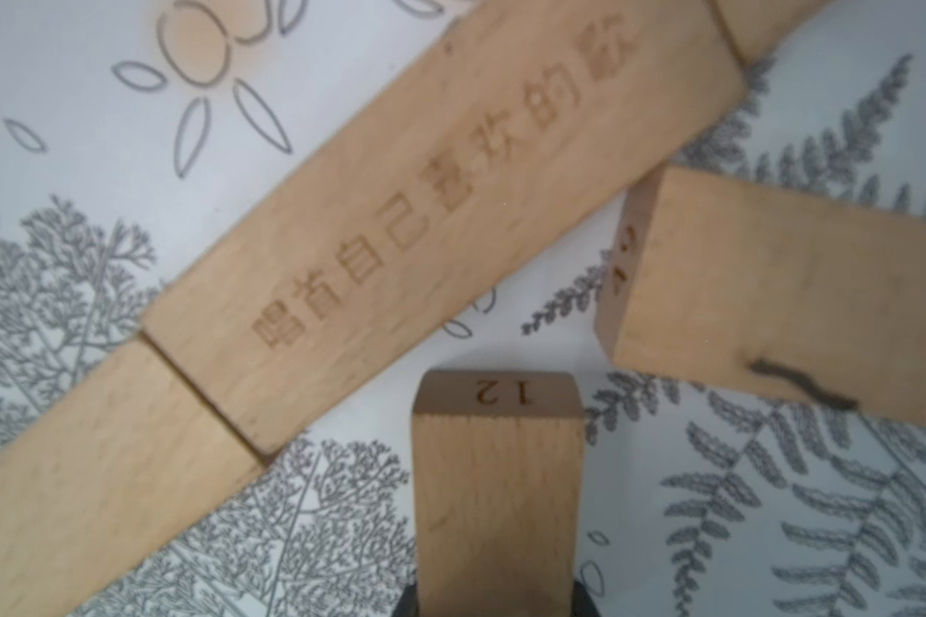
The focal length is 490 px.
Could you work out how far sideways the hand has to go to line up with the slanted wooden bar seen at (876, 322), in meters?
right by 0.050

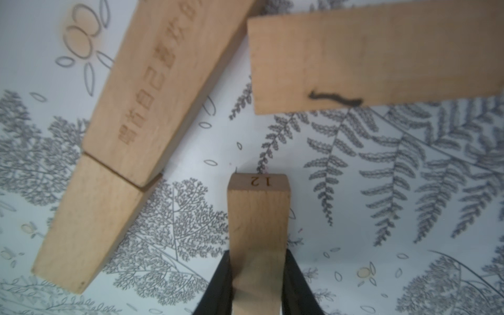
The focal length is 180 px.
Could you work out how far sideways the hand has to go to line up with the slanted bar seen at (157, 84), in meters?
left by 0.031

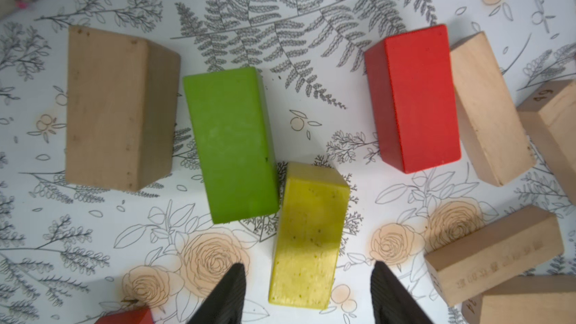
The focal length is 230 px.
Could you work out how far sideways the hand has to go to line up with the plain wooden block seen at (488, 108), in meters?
right by 0.095

